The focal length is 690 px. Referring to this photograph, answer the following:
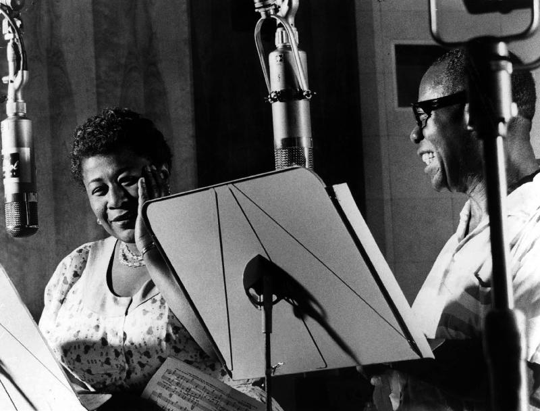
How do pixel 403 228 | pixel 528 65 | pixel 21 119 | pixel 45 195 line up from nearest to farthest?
1. pixel 528 65
2. pixel 21 119
3. pixel 403 228
4. pixel 45 195

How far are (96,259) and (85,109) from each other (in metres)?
0.62

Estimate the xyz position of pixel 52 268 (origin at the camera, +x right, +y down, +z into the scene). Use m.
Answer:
(-0.63, 0.18, 1.98)

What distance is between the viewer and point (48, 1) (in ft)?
6.55

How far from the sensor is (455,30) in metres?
0.52

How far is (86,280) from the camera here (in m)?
1.53

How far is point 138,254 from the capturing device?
4.96 feet

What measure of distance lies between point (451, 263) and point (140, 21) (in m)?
1.28

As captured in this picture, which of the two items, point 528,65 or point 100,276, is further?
point 100,276

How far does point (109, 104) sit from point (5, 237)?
0.49 metres

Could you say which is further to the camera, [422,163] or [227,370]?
[422,163]

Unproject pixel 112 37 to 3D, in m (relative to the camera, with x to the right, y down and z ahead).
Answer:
(-0.46, -0.49, 2.02)

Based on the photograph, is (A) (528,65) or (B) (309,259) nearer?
(A) (528,65)

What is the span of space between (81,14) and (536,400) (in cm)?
164

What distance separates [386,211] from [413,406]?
67 centimetres

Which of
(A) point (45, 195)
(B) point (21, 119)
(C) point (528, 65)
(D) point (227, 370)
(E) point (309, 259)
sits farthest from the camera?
(A) point (45, 195)

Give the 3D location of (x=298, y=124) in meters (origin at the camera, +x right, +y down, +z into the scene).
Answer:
(0.04, -0.12, 1.01)

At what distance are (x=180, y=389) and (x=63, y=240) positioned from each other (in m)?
0.93

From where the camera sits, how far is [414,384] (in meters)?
1.12

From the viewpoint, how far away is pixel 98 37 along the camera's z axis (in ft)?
6.60

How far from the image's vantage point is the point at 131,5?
2.03 m

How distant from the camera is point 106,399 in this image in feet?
4.09

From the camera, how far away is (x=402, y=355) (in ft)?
2.70
